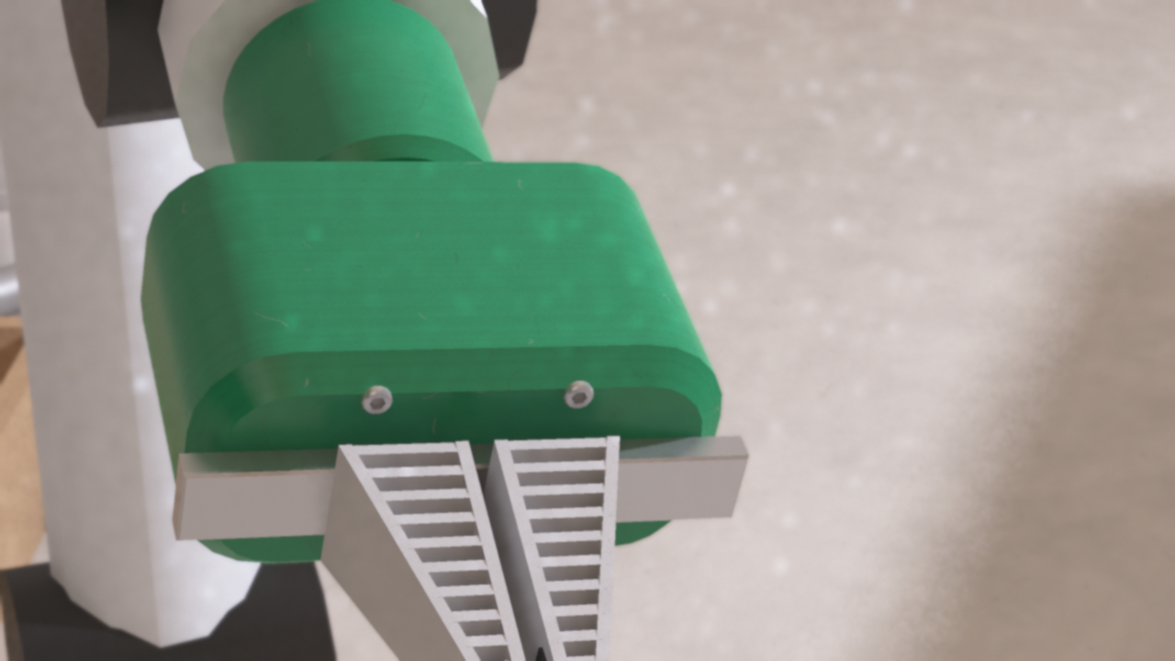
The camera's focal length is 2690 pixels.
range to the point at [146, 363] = 77.2 cm.
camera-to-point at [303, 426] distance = 43.4 cm.
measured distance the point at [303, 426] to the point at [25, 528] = 81.7 cm.
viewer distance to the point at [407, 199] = 46.9 cm.
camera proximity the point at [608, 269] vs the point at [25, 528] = The point at [608, 269].
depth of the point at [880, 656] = 113.3 cm.
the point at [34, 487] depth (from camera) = 123.8 cm.
